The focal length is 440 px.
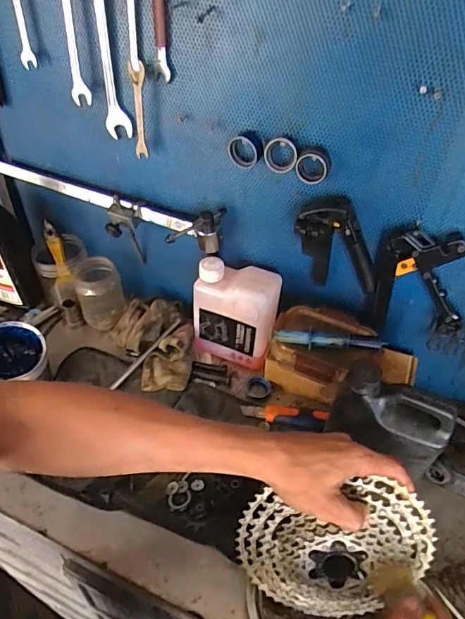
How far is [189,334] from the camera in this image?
0.723 meters

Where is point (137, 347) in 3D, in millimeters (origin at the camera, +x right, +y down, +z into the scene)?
(-157, 64, 725)

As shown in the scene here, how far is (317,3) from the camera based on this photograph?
1.441 ft

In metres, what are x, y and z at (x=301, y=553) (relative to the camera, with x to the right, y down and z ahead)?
(0.068, 0.241, 0.428)

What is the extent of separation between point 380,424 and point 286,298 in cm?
24.2

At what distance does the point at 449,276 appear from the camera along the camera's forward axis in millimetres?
560

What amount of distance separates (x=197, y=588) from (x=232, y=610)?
4.6cm

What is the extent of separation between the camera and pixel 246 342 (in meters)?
0.679

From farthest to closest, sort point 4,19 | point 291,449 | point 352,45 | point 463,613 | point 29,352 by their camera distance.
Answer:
1. point 29,352
2. point 4,19
3. point 463,613
4. point 352,45
5. point 291,449

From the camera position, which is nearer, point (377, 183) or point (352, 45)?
point (352, 45)

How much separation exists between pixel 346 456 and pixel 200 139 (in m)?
0.421

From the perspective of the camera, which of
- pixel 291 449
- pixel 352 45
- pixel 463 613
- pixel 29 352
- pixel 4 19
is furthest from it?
pixel 29 352

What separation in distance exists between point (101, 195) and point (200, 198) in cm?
15.4

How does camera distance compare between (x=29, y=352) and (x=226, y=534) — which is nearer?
(x=226, y=534)

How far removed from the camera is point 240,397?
27.19 inches

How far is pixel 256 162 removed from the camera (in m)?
0.546

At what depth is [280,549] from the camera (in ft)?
1.441

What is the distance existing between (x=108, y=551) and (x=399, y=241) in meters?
0.514

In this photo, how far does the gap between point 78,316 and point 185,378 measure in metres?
0.240

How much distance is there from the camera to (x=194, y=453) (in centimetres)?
38.5

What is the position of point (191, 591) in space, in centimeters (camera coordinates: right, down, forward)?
(-4.7, 32.1, 49.4)

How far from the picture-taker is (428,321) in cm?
62.1

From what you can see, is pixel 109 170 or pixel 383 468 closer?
pixel 383 468
